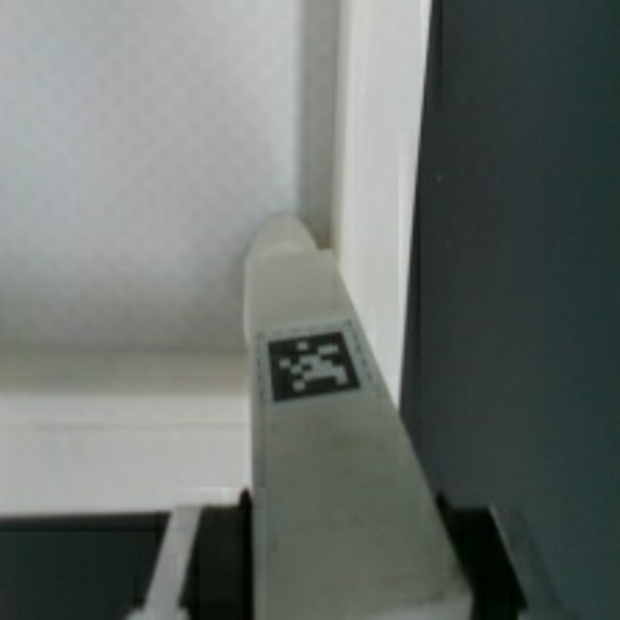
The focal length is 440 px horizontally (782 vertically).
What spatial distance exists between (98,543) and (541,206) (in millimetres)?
218

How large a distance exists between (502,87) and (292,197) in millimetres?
92

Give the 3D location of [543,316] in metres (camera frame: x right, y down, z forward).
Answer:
(0.108, 0.003, 0.206)

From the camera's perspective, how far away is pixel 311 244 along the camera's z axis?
6.71 inches

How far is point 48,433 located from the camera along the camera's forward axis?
0.16 meters

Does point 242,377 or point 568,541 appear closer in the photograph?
point 242,377

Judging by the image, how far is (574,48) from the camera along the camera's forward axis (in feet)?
0.61

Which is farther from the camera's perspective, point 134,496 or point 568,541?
point 568,541

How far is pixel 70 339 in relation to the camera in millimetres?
180

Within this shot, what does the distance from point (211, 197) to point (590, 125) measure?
0.17 m

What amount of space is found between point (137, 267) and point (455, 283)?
0.451ft

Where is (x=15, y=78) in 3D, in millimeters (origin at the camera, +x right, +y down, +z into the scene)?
(-110, -47, 161)

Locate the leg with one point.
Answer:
[314, 347]

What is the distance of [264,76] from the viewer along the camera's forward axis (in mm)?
170

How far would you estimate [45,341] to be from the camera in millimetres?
179

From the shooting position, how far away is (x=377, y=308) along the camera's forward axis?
0.17 m

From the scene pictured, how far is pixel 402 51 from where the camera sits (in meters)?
0.15

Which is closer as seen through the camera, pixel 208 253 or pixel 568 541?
pixel 208 253
